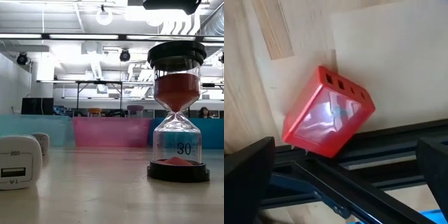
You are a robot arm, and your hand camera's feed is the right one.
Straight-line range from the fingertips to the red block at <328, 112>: 3.3 cm.
